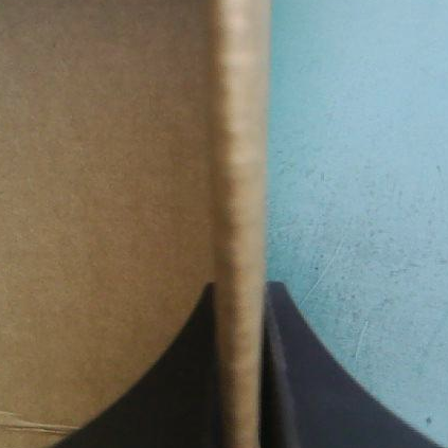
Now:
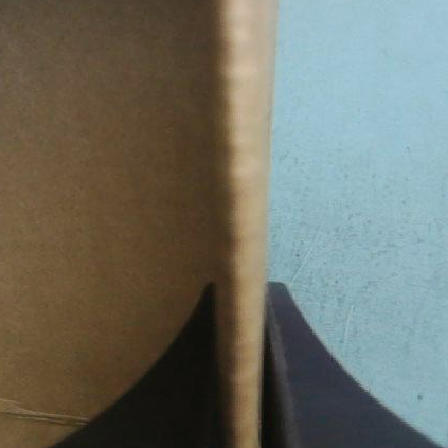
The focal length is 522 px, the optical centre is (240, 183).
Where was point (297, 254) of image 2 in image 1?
[315, 267]
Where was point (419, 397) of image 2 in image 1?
[429, 420]
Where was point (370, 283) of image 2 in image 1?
[387, 301]
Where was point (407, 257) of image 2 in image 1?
[428, 278]
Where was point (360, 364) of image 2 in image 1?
[370, 381]
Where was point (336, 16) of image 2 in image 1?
[375, 33]
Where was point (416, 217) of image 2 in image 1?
[441, 238]
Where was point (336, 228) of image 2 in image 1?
[357, 244]
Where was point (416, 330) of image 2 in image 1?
[431, 353]
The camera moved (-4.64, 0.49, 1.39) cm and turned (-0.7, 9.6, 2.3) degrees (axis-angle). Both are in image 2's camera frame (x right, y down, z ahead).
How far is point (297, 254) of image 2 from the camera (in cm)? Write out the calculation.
Match in image 1: (315, 267)
Lens distortion: small
Corrected for the turn = (315, 267) rotated by (0.7, -9.6, -2.3) degrees = (230, 258)
Shift in x = 230 - 297 = -67 px
Pixels from centre = 230 - 240 = -10 px
Depth = (focal length · move right - pixels from centre · move ahead) / shift = (522 · (-4.64) - (-10) · 1.39) / (-67) = (-2422.08 - (-13.9)) / (-67) = -2408.18 / (-67) = 35.9 cm
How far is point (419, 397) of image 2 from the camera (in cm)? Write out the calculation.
Match in image 1: (429, 420)
Lens distortion: small
Corrected for the turn = (429, 420) rotated by (0.7, -9.6, -2.3) degrees = (343, 396)
Shift in x = 343 - 419 = -76 px
Pixels from centre = 343 - 240 = 103 px
Depth = (focal length · move right - pixels from centre · move ahead) / shift = (522 · (-4.64) - 103 · 1.39) / (-76) = (-2422.08 - 143.17) / (-76) = -2565.25 / (-76) = 33.8 cm
